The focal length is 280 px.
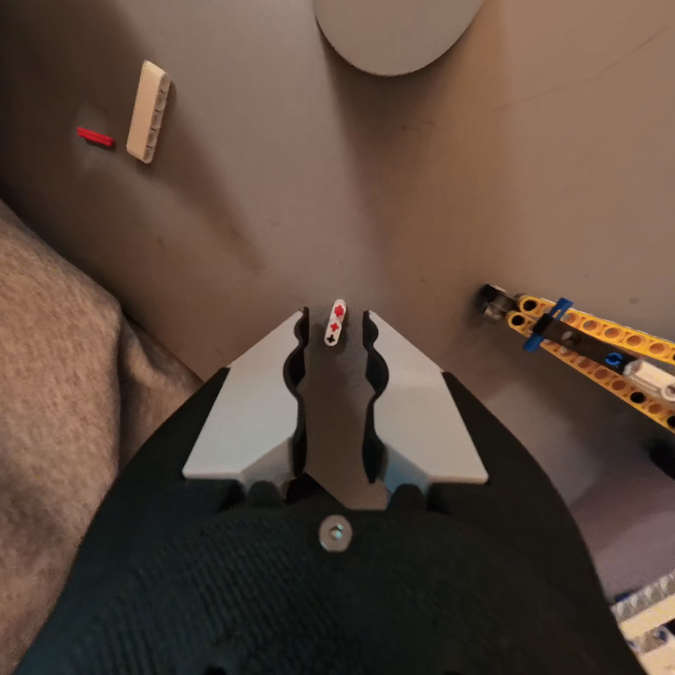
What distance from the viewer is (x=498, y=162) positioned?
0.13 metres

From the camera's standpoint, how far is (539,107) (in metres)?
0.12

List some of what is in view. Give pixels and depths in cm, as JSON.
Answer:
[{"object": "grey tabletop", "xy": [402, 200], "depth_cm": 14.4}, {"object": "yellow lego assembly", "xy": [599, 350], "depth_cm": 10.7}, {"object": "small white lego beam", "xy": [335, 322], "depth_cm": 15.8}]

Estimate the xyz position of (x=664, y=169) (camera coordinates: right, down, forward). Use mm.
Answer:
(151, -77, 131)

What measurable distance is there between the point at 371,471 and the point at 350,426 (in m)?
0.13

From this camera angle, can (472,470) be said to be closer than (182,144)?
Yes

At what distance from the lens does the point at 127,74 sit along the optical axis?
130 millimetres

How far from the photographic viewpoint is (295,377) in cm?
10.7

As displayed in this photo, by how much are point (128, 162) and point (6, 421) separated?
0.14m

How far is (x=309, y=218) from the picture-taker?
0.15 meters

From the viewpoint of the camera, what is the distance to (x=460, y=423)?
2.95 inches

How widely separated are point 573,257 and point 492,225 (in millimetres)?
47

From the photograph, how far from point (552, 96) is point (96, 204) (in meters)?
0.23

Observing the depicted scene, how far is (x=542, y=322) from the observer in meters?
0.12

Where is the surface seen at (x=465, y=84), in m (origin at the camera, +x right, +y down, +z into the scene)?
(0.056, -0.110, 0.124)

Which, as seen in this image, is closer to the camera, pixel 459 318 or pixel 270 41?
pixel 270 41

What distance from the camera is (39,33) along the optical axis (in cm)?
12.6

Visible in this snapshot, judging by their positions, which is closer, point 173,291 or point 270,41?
point 270,41
